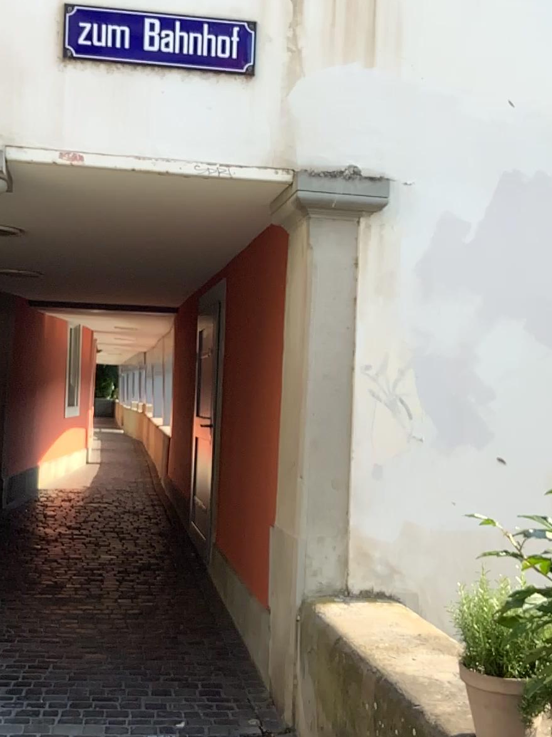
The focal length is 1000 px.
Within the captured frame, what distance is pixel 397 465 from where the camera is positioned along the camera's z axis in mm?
4147

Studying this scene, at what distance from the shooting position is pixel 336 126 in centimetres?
414

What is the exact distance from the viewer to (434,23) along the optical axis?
13.8 ft

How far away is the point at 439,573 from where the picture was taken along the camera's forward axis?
13.5 ft

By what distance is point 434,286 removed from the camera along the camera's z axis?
165 inches

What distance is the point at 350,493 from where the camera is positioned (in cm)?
410

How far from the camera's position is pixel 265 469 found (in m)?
4.79

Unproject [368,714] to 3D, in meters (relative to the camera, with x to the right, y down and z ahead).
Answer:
(0.29, 1.08, 3.10)

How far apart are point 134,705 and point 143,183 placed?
7.23 feet

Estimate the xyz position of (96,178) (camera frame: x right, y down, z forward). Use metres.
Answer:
(-0.74, -0.78, 4.17)

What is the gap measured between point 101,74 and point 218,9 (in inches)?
21.3

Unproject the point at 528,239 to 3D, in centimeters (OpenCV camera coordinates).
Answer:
(106, -54, 428)

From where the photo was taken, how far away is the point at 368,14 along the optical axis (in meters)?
4.16

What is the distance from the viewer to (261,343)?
4.99 m
